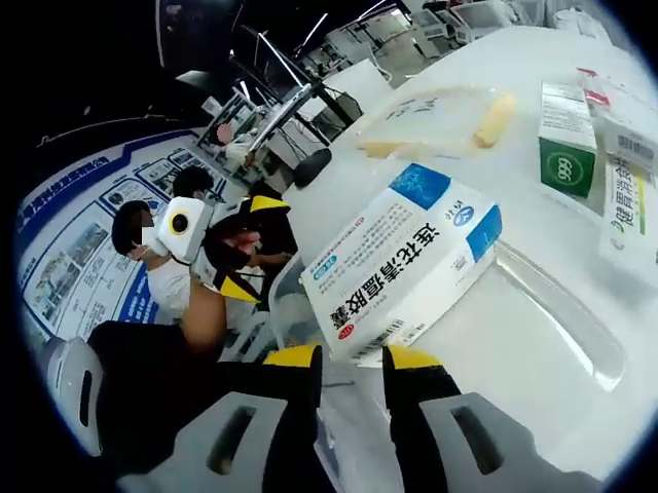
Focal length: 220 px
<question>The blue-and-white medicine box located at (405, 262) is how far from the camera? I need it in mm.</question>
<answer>Estimated at 113 mm.</answer>
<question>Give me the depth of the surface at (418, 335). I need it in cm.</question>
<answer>The depth is 14.0 cm.</answer>
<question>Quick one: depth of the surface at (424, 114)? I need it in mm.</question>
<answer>Depth: 260 mm.</answer>
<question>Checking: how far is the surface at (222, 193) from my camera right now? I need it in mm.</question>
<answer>The depth is 2793 mm.</answer>
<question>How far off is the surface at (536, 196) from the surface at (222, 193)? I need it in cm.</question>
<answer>I'd say 349.4 cm.</answer>
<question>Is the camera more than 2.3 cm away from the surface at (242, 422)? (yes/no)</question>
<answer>yes</answer>
